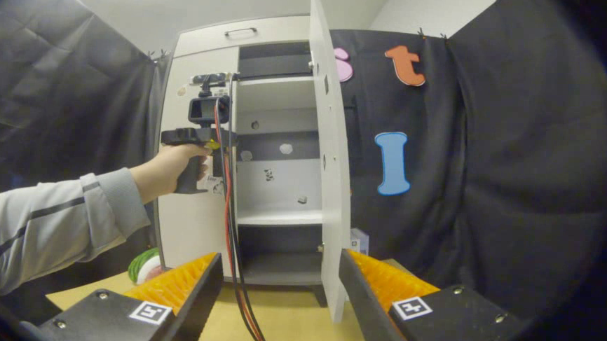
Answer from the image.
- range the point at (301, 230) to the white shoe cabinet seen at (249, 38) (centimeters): 76.8
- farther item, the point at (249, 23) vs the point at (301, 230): point at (301, 230)
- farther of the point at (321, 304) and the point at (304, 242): point at (304, 242)
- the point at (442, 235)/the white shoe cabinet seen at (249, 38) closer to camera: white shoe cabinet seen at (249, 38)
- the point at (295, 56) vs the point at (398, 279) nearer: point at (398, 279)
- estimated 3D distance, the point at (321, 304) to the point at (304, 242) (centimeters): 30.1
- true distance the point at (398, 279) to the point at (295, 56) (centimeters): 74.1
